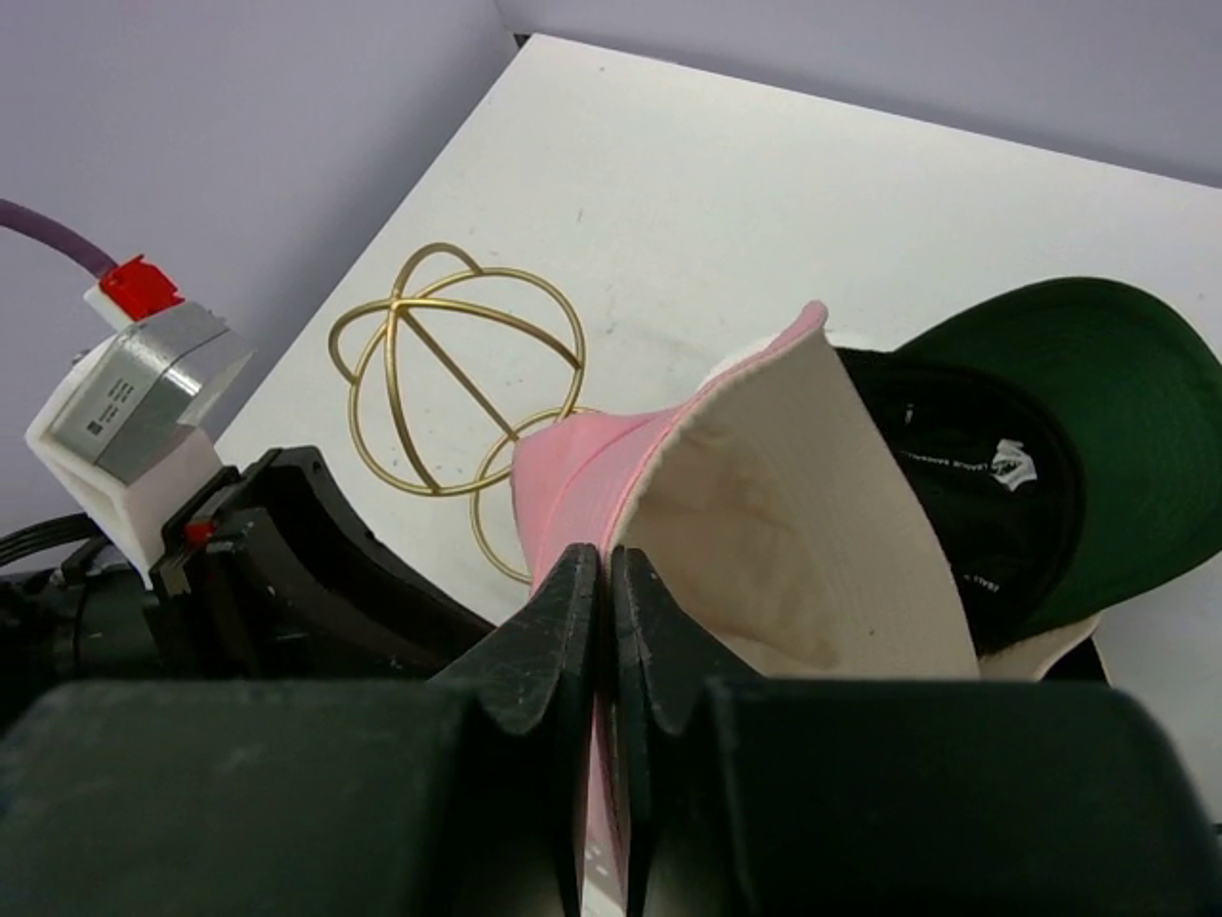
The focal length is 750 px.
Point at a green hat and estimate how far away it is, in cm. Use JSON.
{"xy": [1096, 352], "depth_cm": 35.1}
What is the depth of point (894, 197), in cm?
59.7
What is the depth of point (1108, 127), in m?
0.546
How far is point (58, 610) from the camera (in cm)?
23.2
